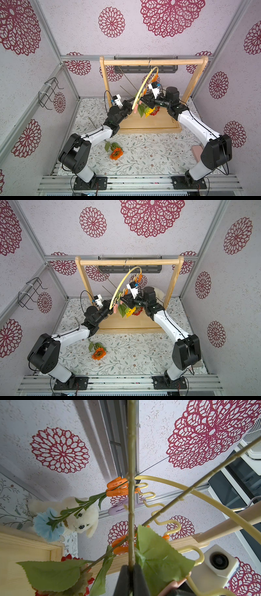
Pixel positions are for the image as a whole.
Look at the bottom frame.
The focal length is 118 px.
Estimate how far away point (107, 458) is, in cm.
46.9
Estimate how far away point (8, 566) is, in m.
0.288
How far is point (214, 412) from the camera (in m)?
0.418
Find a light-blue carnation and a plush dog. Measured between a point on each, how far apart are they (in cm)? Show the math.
Light-blue carnation: at (46, 525), depth ~ 33.5 cm
Plush dog: at (81, 517), depth ~ 37.4 cm
Offset in the image plane ~ 8.3 cm
Depth offset = 37.4 - 33.5 = 3.9 cm
Distance = sqrt(offset in the image plane**2 + depth offset**2) = sqrt(8.3**2 + 3.9**2) = 9.2 cm
